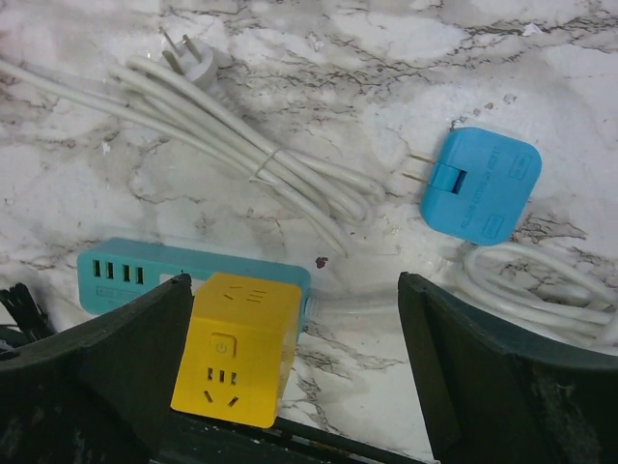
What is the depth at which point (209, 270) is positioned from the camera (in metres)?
0.248

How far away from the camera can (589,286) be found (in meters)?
0.224

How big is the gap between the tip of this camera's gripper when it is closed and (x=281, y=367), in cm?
6.3

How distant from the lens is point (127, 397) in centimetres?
9.6

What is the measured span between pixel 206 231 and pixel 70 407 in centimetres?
20.4

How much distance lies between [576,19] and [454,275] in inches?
6.40

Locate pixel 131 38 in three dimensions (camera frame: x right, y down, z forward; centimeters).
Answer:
(-11.7, -12.7, 24.2)

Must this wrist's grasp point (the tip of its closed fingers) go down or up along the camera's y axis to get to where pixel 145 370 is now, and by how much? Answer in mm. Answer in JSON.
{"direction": "down", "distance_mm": 19}

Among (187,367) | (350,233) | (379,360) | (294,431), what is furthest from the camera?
(294,431)

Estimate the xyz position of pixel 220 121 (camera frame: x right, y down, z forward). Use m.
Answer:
(-0.052, -0.065, 0.216)

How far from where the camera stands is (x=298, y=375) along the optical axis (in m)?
0.295

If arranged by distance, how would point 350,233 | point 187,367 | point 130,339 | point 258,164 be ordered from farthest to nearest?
point 350,233 → point 258,164 → point 187,367 → point 130,339

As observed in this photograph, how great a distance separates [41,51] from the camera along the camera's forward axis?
0.252 meters

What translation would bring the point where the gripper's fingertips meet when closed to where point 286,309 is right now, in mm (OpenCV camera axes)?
(-8, 21, 56)

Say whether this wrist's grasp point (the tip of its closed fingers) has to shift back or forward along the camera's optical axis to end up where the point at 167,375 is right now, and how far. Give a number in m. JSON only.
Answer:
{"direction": "back", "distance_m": 0.027}

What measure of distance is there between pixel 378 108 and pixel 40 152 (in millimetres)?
243

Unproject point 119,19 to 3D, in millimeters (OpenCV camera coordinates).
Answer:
(-124, -138, 240)

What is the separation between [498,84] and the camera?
0.729 feet

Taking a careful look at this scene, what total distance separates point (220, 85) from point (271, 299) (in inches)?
5.19

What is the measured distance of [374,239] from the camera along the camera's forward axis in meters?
0.257

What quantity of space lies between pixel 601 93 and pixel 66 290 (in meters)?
0.396

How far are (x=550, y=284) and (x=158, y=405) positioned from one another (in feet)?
0.807

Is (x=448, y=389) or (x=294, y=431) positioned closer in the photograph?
(x=448, y=389)

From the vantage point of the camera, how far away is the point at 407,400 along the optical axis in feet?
0.946

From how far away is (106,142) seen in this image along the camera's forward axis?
0.865 feet

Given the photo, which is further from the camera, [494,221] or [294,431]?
[294,431]

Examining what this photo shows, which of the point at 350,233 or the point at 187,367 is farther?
the point at 350,233
